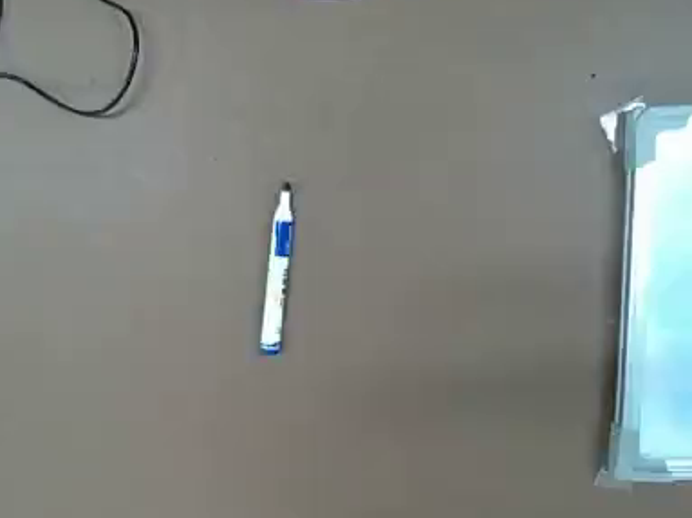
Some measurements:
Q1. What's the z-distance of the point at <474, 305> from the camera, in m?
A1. The camera is 0.578 metres from the point at <474, 305>.

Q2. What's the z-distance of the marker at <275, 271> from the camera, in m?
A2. The camera is 0.558 metres from the marker at <275, 271>.

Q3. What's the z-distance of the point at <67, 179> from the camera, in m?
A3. The camera is 0.554 metres from the point at <67, 179>.

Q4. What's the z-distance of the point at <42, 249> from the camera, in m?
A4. The camera is 0.555 metres from the point at <42, 249>.

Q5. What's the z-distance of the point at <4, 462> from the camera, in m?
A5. The camera is 0.561 metres from the point at <4, 462>.

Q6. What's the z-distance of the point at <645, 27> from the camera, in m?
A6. The camera is 0.573 metres from the point at <645, 27>.

